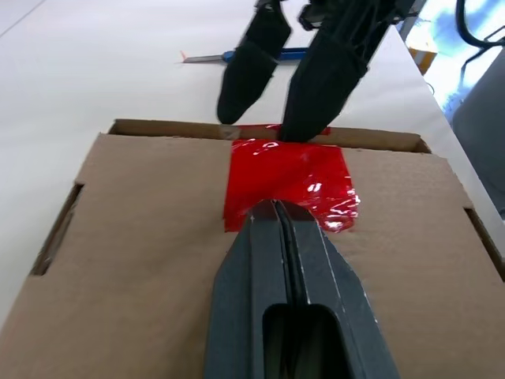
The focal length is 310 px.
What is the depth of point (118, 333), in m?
0.080
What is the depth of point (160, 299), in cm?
8.6
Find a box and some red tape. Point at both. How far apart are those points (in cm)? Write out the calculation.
Box: at (113, 303), depth ~ 8.5 cm
Red tape: at (304, 174), depth ~ 11.7 cm
Gap across the image ~ 6.9 cm
Depth gap = 11.7 - 8.5 = 3.2 cm
Total distance = sqrt(gap across the image**2 + depth gap**2) = sqrt(6.9**2 + 3.2**2) = 7.6 cm
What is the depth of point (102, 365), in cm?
7.5
